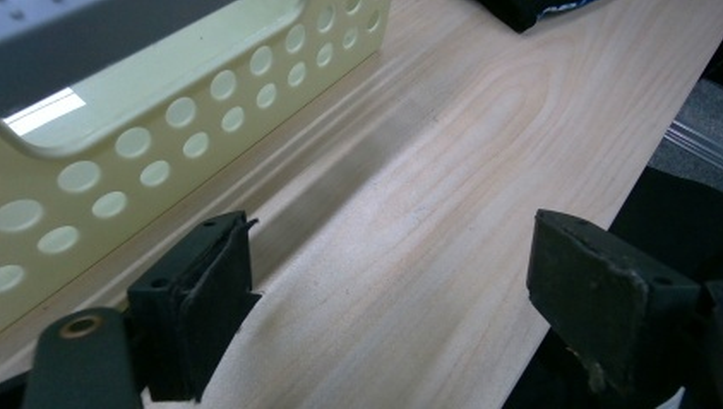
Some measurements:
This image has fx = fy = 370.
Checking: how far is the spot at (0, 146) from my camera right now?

Seen from the camera, the spot at (0, 146) lies at a depth of 0.074 m.

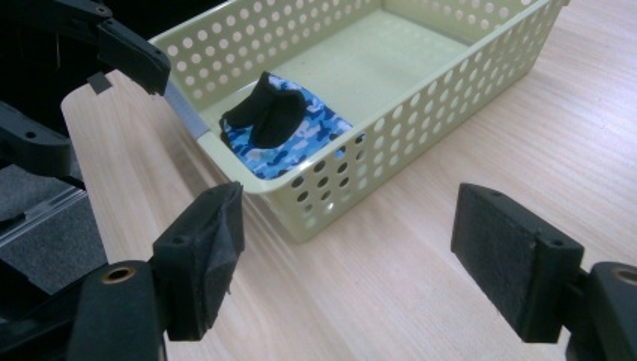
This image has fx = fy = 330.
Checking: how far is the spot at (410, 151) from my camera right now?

Seen from the camera, the spot at (410, 151) lies at a depth of 0.241 m.

